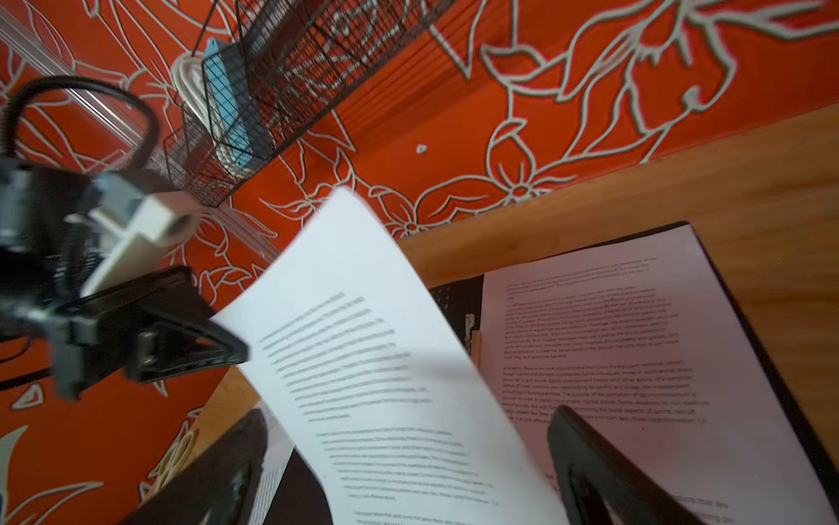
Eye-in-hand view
Measured at the fingertips, my distance to the paper sheet at pixel (359, 367) is 9.4 centimetres.
